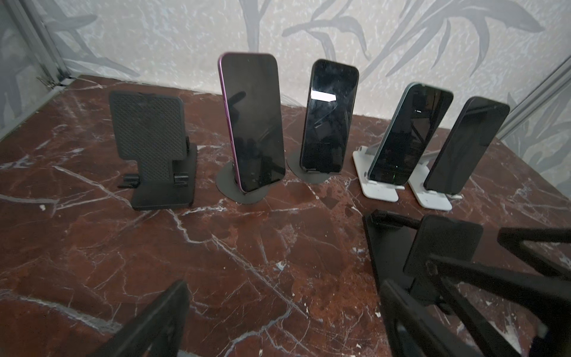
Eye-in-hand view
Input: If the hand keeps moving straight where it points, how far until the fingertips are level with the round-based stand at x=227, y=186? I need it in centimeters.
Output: The round-based stand at x=227, y=186: 19.7 centimeters.
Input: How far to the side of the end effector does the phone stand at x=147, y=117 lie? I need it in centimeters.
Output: My estimate is 14.7 centimeters left.
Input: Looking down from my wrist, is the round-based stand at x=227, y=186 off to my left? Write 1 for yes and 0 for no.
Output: 1
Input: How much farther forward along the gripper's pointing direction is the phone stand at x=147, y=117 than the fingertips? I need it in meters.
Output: Around 0.156 meters to go.
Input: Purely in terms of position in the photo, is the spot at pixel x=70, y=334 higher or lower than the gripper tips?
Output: In the photo, the spot at pixel x=70, y=334 appears lower than the gripper tips.
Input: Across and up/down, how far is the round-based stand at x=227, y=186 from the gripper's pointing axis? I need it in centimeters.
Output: You'd move 8.5 centimeters left and 5.7 centimeters down.
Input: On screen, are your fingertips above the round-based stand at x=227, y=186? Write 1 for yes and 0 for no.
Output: 0.
